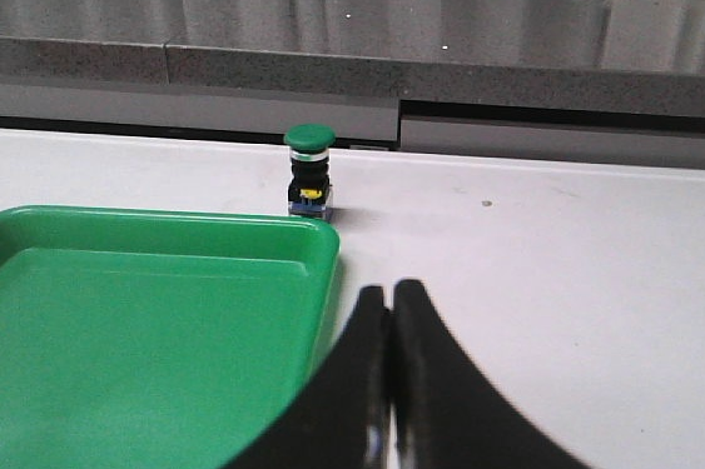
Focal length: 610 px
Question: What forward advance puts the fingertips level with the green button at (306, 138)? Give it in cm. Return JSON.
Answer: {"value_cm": 33.9}

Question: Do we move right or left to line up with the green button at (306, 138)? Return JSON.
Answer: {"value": "left"}

